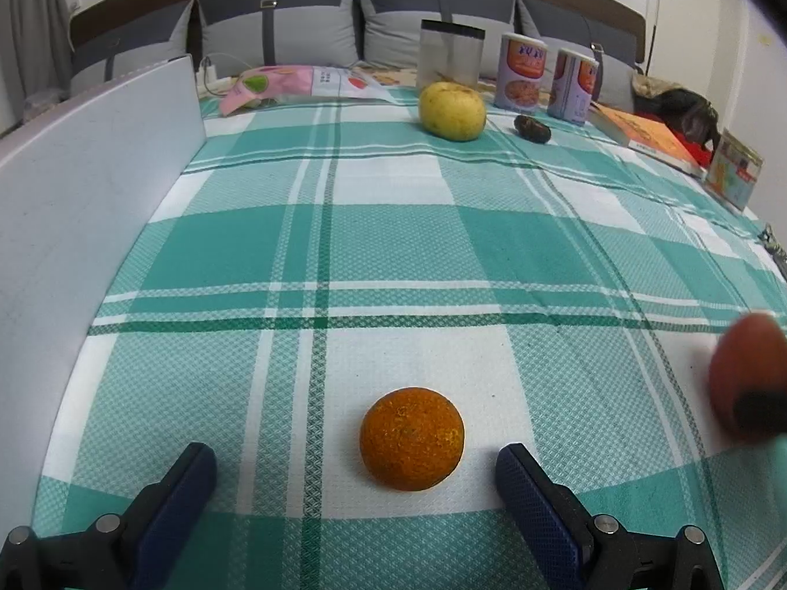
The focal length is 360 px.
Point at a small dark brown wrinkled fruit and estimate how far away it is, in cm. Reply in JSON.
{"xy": [530, 128], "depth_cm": 29.4}
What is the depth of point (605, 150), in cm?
32.2
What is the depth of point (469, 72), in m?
0.351
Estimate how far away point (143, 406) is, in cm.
12.6
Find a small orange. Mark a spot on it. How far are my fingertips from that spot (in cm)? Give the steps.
Where the fingertips would meet: at (352, 442), depth ≈ 13.1 cm
Small orange: at (413, 429), depth ≈ 9.8 cm
Forward = object depth - fingertip depth = 9.8 - 13.1 = -3.3 cm
Right of the fingertips ≈ 1.7 cm
Down from the fingertips ≈ -1.2 cm
Total distance = √(forward² + right² + down²) = √((-3.3)² + 1.7² + (-1.2)²) = 3.9 cm
